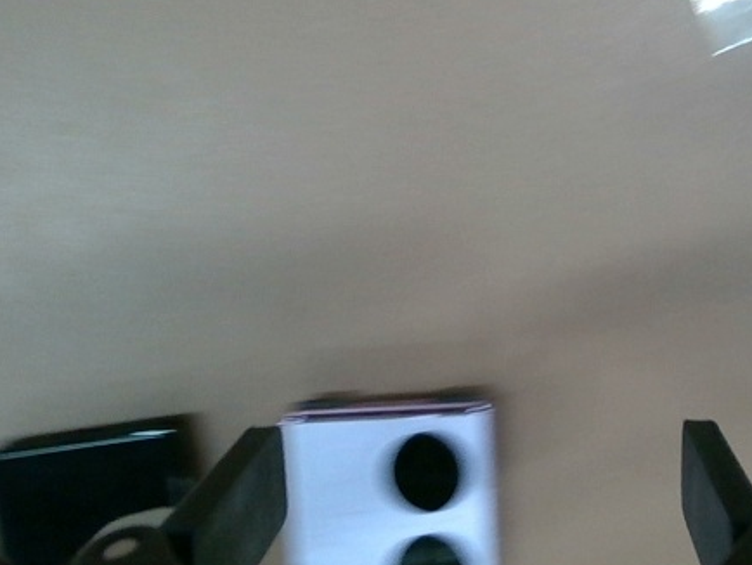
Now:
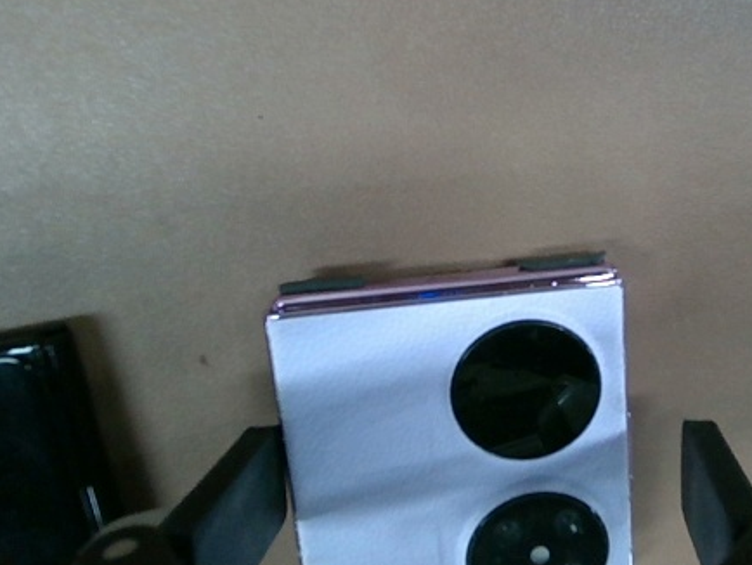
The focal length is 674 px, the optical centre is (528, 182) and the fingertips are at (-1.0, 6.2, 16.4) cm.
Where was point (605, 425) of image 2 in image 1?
[472, 496]
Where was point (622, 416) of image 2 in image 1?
[483, 491]
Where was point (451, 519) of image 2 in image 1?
[384, 545]
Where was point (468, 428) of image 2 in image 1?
[394, 491]
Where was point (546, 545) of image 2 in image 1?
[443, 564]
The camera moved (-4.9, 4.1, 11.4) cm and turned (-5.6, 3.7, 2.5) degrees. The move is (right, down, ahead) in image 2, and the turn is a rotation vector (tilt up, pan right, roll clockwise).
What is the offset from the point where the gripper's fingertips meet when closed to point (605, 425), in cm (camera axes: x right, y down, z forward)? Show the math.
In image 1: (472, 496)
Lens distortion: small
Without the rotation = (472, 496) rotated by (5.6, -3.7, -2.5) degrees = (443, 424)
Shift in x = 443 - 605 = -162 px
Pixels from centre = 443 - 528 = -85 px
Depth = (focal length × move right - pixels from centre × move ahead) / shift = (674 × (-4.9) - (-85) × 11.4) / (-162) = (-3302.6 - (-969)) / (-162) = -2333.6 / (-162) = 14.4 cm
Right of the camera = (x - centre x) × depth / focal length = (605 - 528) × 14.4 / 674 = 1.6 cm
Down from the camera = (y - centre y) × depth / focal length = (425 - 182) × 14.4 / 674 = 5.2 cm
Offset = (right, down, depth) - fingertips = (1.6, 5.2, 14.4) - (-1.0, 6.2, 16.4) = (2.6, -1.0, -2.0) cm
Would closing now pinch that exact spot? maybe
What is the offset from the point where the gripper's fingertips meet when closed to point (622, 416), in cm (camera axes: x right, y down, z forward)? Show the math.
In image 1: (483, 491)
Lens distortion: small
Without the rotation = (483, 491) rotated by (5.6, -3.7, -2.5) degrees = (453, 418)
Shift in x = 453 - 622 = -169 px
Pixels from centre = 453 - 528 = -75 px
Depth = (focal length × move right - pixels from centre × move ahead) / shift = (674 × (-4.9) - (-75) × 11.4) / (-169) = (-3302.6 - (-855)) / (-169) = -2447.6 / (-169) = 14.5 cm
Right of the camera = (x - centre x) × depth / focal length = (622 - 528) × 14.5 / 674 = 2.0 cm
Down from the camera = (y - centre y) × depth / focal length = (416 - 182) × 14.5 / 674 = 5.0 cm
Offset = (right, down, depth) - fingertips = (2.0, 5.0, 14.5) - (-1.0, 6.2, 16.4) = (3.0, -1.2, -1.9) cm
Would closing now pinch that exact spot? maybe
